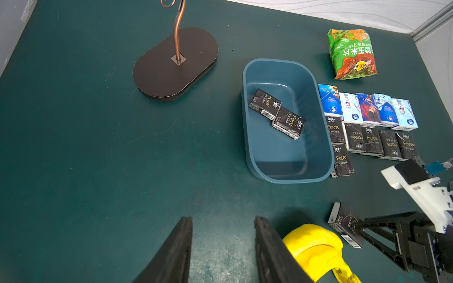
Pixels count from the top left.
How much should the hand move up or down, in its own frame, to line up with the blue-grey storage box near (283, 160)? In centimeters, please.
10.6 centimetres down
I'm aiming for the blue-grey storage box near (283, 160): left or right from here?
Right
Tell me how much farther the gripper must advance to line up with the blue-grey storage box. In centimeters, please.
Approx. 21.8 centimetres
